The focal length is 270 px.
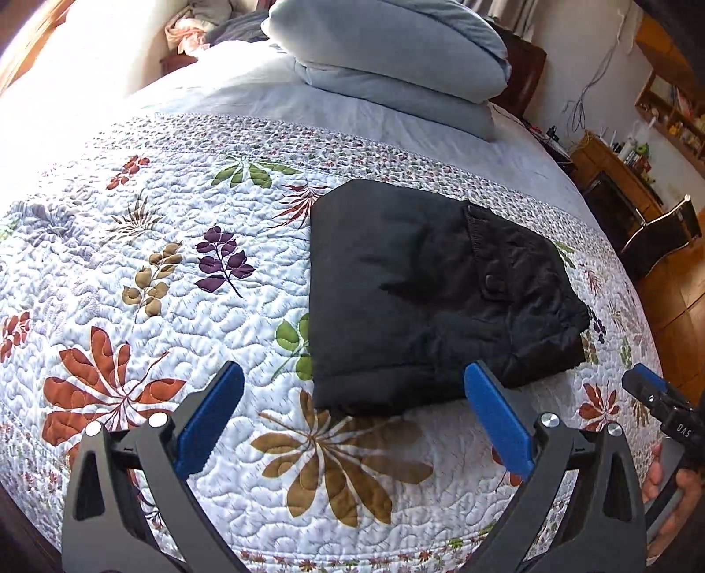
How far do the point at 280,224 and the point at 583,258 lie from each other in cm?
61.8

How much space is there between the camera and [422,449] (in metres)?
0.196

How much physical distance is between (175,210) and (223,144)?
179 mm

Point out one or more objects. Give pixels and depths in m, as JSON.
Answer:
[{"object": "black fabric pants", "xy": [419, 295], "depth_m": 0.199}]

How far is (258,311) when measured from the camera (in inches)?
9.28

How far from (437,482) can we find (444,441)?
3.9cm

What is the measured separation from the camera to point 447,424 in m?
0.213

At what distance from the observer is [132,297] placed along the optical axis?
0.199 meters

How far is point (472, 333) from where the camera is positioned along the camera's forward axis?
193mm

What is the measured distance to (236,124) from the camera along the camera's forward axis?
41.7cm

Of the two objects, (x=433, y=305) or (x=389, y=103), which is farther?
(x=389, y=103)

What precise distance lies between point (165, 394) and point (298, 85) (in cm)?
79.5

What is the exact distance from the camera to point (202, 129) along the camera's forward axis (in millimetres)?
385

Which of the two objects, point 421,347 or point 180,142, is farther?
point 180,142

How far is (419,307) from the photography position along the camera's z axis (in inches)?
7.65

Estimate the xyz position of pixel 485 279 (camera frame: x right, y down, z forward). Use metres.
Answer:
(0.117, -0.009, 0.221)

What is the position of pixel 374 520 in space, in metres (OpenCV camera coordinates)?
(0.016, 0.179, 0.153)

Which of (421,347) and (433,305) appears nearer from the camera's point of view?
(421,347)
